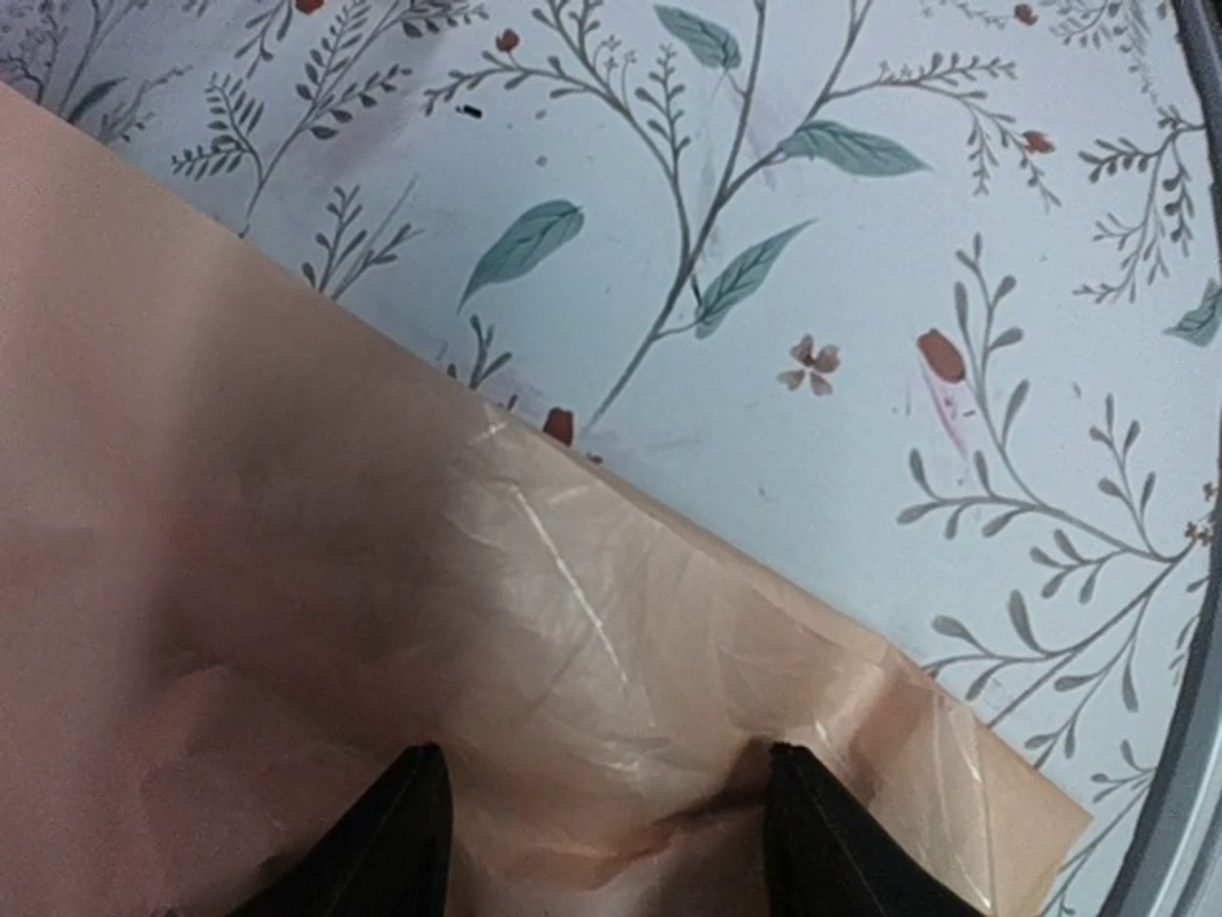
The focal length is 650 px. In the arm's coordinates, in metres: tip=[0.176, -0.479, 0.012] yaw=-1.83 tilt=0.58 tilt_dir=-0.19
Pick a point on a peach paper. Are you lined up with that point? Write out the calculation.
Peach paper: at (291, 562)
Going straight down, the gripper lands at: (607, 779)
Offset right in the image ≈ -0.048 m
Offset up in the image ≈ 0.034 m
Image right, in the arm's axes = (cos(yaw), sin(yaw)) = (cos(-1.83), sin(-1.83)) = (-0.256, -0.967)
Image up, in the arm's axes = (-sin(yaw), cos(yaw)) = (0.967, -0.256)
Move = offset right × image right + offset up × image up = -0.048 × (-0.256, -0.967) + 0.034 × (0.967, -0.256) = (0.045, 0.038) m
Target = tip + move = (0.176, -0.479) + (0.045, 0.038) = (0.221, -0.441) m
Distance to move = √(0.045² + 0.038²) = 0.059 m
Lined up (within 0.02 m)? 0.059 ≥ 0.02, so no
